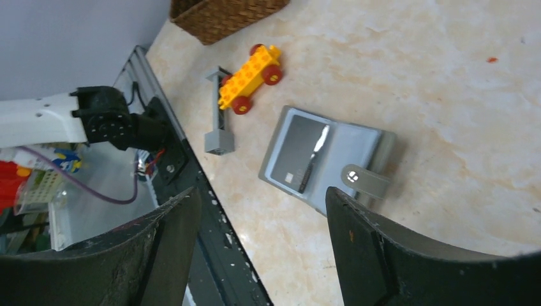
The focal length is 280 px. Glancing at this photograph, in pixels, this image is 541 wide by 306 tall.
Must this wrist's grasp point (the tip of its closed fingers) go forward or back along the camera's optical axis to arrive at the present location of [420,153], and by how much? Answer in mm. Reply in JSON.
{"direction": "forward", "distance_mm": 115}

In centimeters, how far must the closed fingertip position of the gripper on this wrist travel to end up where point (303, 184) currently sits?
17.7

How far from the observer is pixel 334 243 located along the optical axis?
5.14 inches

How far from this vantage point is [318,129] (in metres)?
0.320

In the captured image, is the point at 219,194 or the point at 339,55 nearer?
the point at 339,55

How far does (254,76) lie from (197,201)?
273 millimetres

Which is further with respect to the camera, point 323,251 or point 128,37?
point 128,37

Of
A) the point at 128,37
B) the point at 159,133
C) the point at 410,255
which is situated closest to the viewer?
the point at 410,255

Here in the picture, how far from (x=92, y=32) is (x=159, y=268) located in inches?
28.41

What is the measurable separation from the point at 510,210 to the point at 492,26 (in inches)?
6.45

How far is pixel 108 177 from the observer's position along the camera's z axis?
0.642 meters

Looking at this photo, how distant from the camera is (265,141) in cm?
38.4

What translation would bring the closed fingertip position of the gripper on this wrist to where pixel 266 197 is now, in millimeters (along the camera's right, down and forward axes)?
(-1, 36, 216)

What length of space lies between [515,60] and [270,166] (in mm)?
261

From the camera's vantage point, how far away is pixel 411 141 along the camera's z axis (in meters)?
0.270

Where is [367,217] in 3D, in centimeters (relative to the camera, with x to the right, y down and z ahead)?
(3.5, 2.3, 10.0)

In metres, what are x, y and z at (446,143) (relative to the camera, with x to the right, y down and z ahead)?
(0.162, -0.010, 0.252)

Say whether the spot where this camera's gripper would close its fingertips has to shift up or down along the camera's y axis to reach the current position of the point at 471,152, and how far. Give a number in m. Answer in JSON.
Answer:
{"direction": "up", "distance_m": 0.023}

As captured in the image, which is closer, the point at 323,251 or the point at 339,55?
the point at 323,251

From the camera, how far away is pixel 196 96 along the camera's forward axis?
50.1cm

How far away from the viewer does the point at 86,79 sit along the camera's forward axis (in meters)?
0.685

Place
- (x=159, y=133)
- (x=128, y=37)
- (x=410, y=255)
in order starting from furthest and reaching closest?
(x=128, y=37) > (x=159, y=133) > (x=410, y=255)

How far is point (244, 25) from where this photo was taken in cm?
44.3

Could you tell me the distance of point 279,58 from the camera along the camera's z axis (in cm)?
39.5

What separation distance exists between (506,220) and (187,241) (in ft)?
0.804

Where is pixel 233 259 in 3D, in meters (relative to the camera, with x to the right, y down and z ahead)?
(-0.051, 0.144, 0.378)
